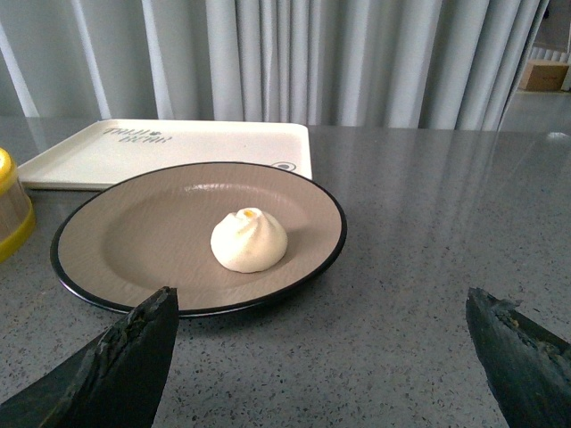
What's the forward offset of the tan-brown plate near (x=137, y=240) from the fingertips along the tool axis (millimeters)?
Roughly 173 mm.

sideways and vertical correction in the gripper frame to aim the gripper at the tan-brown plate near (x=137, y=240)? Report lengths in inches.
Shift 5.3 in left and 3.8 in down.

